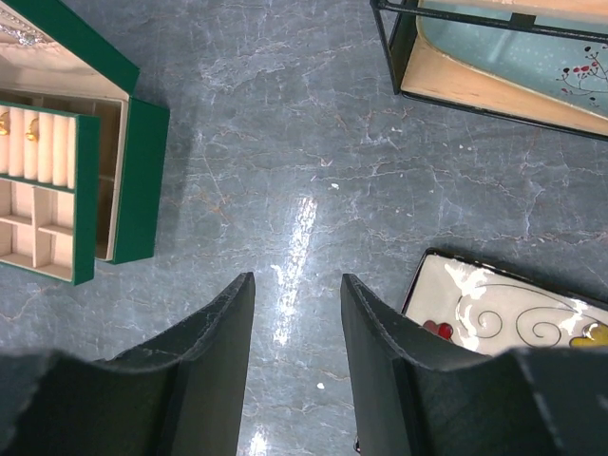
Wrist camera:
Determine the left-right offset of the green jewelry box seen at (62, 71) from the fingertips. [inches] Left 9.2 inches
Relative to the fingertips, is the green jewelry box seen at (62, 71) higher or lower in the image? Higher
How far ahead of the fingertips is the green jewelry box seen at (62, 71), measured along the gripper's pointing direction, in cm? Roughly 27.5 centimeters
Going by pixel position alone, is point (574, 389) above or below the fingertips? Below
